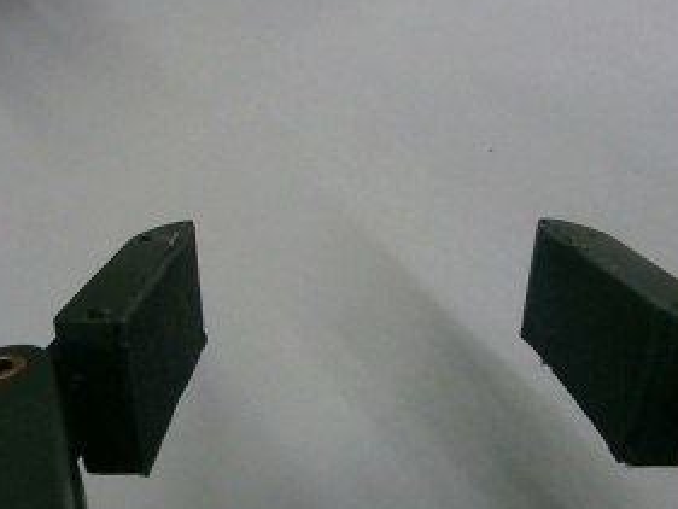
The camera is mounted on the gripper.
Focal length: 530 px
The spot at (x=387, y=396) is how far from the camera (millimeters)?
135 mm
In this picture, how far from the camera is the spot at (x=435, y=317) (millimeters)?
143 mm
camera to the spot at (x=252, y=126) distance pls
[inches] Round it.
8 in
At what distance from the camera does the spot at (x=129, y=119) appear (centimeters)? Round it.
21 cm
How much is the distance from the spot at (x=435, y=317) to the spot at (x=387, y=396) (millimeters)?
25 mm
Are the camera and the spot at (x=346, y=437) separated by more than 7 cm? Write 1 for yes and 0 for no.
1
